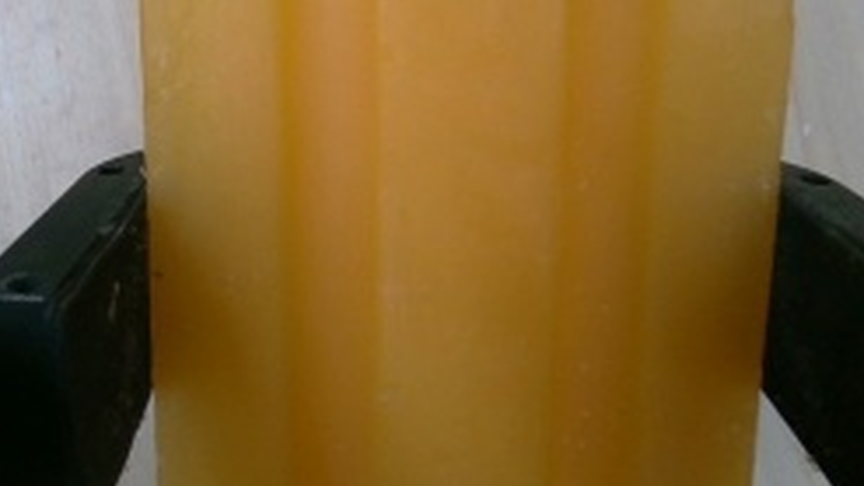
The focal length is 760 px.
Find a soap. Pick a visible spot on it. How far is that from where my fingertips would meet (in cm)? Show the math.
Where the fingertips would meet: pixel (433, 180), depth ≈ 11.2 cm
Soap: pixel (470, 5), depth ≈ 7.5 cm
Ahead = object depth - fingertip depth = 7.5 - 11.2 = -3.7 cm
Right of the fingertips ≈ 0.1 cm
Down from the fingertips ≈ -1.9 cm
Total distance = √(ahead² + right² + down²) = √((-3.7)² + 0.1² + (-1.9)²) = 4.2 cm
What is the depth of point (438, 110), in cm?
7.6
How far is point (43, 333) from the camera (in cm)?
6.3
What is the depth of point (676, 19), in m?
0.077
